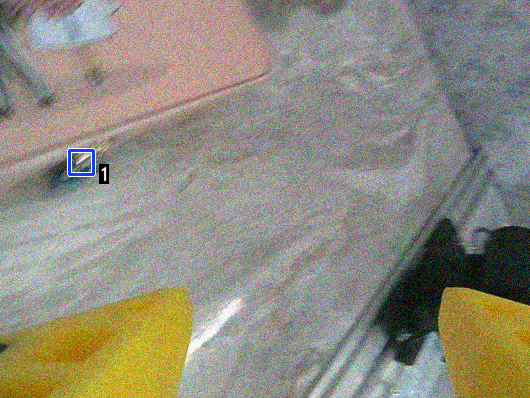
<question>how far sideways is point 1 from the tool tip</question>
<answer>10.7 centimeters to the left.</answer>
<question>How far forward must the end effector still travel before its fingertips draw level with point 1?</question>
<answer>8.9 centimeters.</answer>
